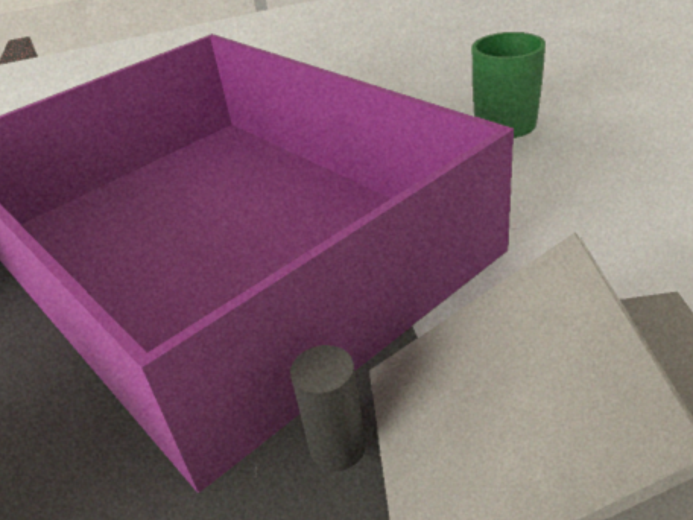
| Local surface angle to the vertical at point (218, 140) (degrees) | 89 |
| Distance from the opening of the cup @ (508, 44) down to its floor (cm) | 6 |
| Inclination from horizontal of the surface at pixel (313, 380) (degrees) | 0 |
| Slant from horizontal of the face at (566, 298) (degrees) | 36 |
